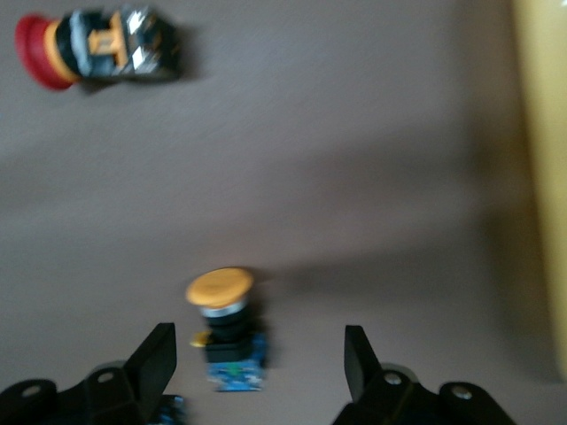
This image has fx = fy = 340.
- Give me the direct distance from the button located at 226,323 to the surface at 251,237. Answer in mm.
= 56
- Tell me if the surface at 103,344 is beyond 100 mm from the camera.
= yes
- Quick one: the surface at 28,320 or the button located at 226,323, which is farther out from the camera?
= surface at 28,320
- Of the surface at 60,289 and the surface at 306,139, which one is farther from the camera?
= surface at 60,289
